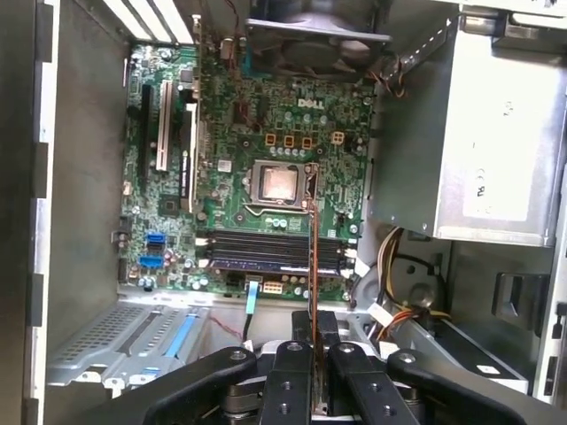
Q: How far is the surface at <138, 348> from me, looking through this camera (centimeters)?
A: 27.2
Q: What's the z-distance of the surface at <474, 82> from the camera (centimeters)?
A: 21.8
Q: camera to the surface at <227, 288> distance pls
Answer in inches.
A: 14.4
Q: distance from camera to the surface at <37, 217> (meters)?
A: 0.203
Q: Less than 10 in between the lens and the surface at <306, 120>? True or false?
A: false
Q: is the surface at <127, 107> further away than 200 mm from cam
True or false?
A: true
